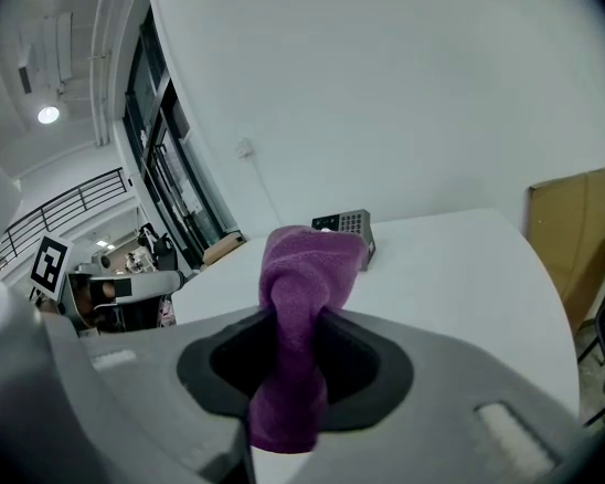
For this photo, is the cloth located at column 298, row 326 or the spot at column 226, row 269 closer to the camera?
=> cloth located at column 298, row 326
